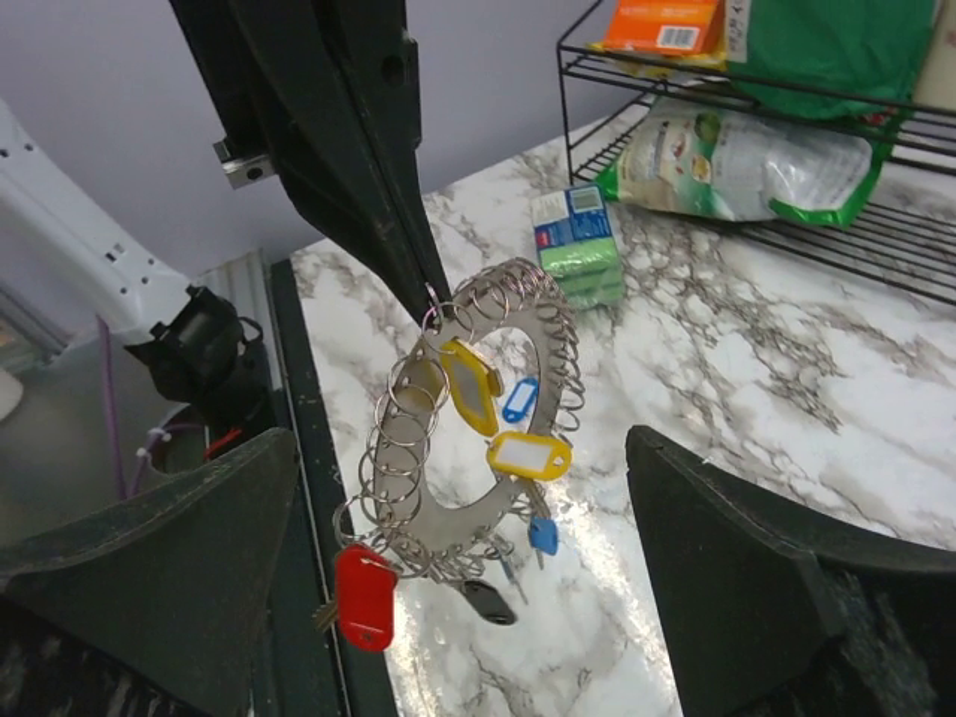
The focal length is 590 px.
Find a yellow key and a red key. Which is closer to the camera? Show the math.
Yellow key: pixel (529, 456), depth: about 23.0 cm
Red key: pixel (366, 581), depth: about 20.9 cm
Depths: 20.9 < 23.0
Answer: red key
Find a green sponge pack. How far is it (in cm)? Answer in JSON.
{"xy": [575, 242], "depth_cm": 56.2}
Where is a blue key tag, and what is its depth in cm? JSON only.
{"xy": [519, 404], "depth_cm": 52.9}
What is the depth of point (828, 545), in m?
0.071
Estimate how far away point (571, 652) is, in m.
0.390
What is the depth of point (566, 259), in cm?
55.2
